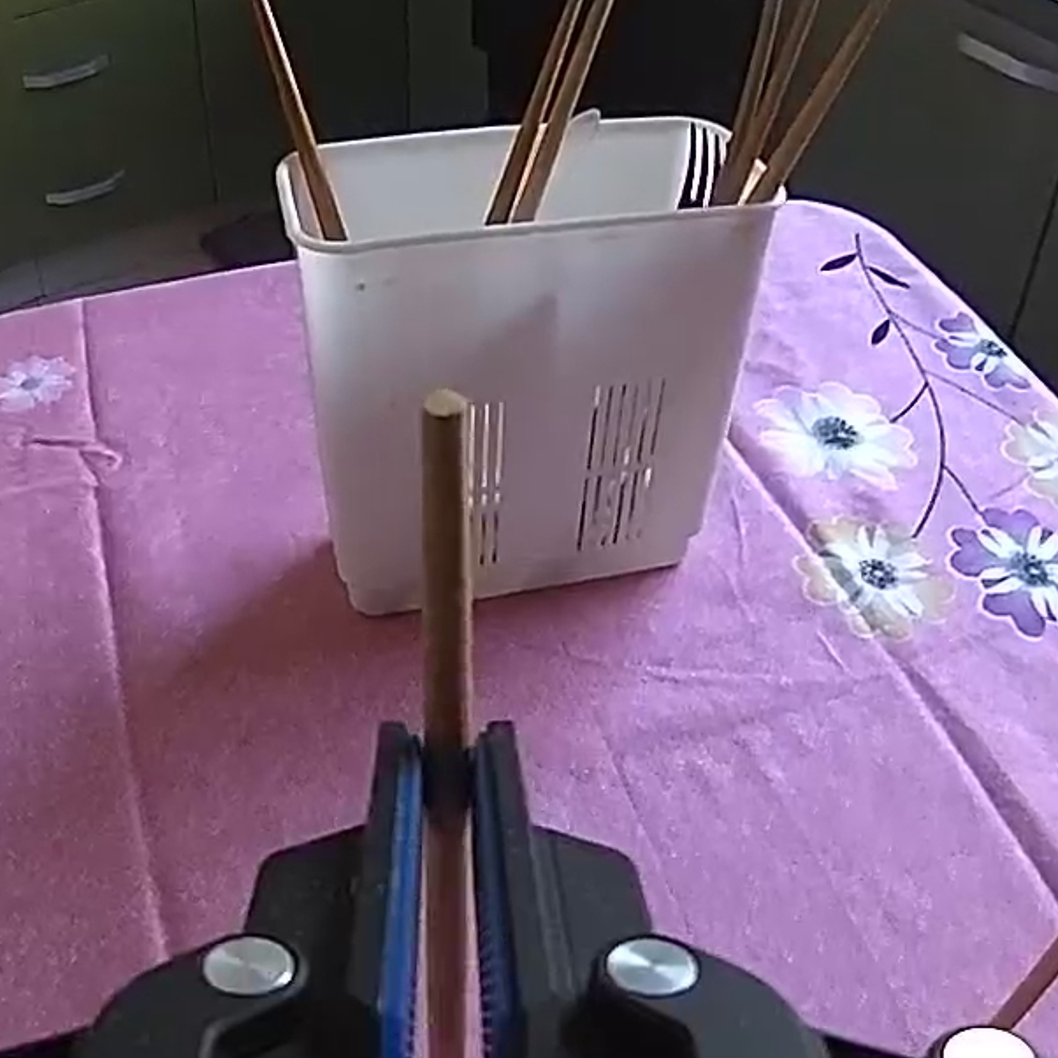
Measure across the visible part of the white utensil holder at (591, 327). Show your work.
Actual span ≈ 13.5 cm
Edge pixels: (313, 386), (749, 318)
Span in the image = sqrt((749 - 313)^2 + (386 - 318)^2) = 441 px
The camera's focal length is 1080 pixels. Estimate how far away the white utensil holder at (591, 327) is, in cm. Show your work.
Depth = focal length * actual span / span in the image = 1080 * 13.5 / 441 = 33.1 cm
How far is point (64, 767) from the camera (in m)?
0.341
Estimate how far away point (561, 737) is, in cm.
35.2
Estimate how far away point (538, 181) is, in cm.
31.0
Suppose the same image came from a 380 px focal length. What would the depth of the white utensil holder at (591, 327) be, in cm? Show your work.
Depth = focal length * actual span / span in the image = 380 * 13.5 / 441 = 11.6 cm
